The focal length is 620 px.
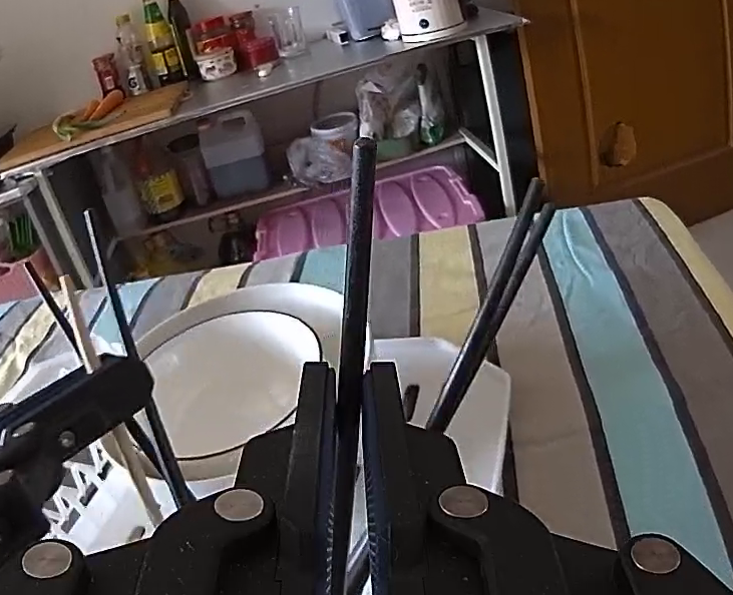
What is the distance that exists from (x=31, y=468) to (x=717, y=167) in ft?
6.179

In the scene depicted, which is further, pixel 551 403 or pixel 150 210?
pixel 150 210

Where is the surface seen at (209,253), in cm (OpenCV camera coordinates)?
(-44.1, -11.8, 169.6)

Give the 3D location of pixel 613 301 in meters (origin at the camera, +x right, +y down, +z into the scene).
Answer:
(0.173, 0.005, 0.412)

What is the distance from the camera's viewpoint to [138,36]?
1454 mm

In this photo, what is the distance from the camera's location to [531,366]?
383 mm

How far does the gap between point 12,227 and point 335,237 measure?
2.523 feet

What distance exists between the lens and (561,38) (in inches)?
51.93

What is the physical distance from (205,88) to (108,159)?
336 millimetres

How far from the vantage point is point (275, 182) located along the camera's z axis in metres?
1.604

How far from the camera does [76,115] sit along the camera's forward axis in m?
1.303

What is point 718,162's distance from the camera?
1583 mm

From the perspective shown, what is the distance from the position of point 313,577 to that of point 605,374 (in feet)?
1.063

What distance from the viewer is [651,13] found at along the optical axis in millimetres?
1322

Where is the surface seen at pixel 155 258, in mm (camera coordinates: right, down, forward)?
(-576, -99, 1625)

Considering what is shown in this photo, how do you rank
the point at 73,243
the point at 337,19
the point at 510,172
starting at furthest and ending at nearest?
the point at 337,19 → the point at 510,172 → the point at 73,243

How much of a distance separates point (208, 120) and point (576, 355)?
52.64 inches

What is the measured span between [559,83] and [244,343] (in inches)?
50.03

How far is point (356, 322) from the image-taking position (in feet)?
0.454

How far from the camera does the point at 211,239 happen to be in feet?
5.518

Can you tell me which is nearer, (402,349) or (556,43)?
(402,349)

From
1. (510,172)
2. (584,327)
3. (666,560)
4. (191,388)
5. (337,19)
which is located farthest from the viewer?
(337,19)

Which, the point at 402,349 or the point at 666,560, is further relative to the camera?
the point at 402,349
